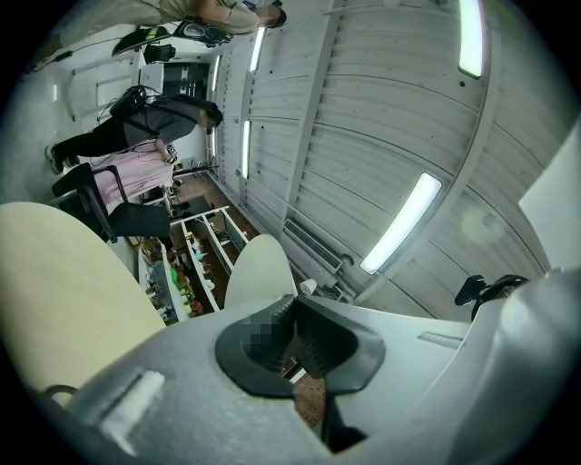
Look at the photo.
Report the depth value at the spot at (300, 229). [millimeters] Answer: 2424 mm
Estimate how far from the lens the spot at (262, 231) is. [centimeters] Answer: 334.2 cm
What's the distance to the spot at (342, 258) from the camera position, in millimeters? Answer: 1700 mm
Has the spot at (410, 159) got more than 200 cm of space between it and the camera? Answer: No
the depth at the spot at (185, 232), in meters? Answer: 2.059 m
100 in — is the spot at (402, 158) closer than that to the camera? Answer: Yes
